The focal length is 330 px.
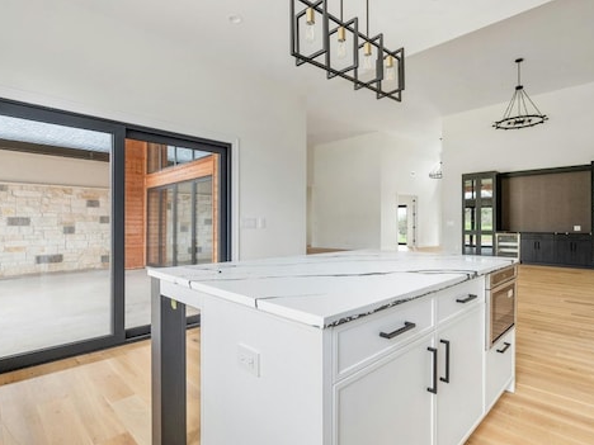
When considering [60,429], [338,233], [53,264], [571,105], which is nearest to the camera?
[60,429]

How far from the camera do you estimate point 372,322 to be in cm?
99

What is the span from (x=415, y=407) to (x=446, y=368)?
237 mm

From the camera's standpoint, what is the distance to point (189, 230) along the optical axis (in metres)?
3.85

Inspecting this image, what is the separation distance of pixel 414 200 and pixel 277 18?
966cm

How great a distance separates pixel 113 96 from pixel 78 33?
543 mm

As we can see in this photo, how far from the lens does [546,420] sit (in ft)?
5.79

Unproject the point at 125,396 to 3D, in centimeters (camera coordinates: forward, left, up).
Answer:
(217, 110, -112)

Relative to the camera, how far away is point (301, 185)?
16.3ft

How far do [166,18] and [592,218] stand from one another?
799 cm

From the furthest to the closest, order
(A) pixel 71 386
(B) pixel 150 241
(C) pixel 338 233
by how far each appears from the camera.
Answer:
(C) pixel 338 233 > (B) pixel 150 241 > (A) pixel 71 386

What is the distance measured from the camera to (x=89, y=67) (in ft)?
9.91

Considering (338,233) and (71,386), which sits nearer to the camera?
(71,386)

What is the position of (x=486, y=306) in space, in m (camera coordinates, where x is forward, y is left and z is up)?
(1.68, -0.97, -0.43)

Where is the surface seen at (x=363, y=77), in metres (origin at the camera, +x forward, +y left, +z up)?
(5.03, -1.01, 2.16)

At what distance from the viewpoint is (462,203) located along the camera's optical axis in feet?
27.5

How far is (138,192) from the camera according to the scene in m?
3.43

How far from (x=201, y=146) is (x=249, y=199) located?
86cm

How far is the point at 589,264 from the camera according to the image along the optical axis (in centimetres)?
648

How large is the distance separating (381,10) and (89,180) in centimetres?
304

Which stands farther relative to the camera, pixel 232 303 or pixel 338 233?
pixel 338 233

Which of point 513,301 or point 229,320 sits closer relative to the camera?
point 229,320

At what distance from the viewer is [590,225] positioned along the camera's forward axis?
671 cm
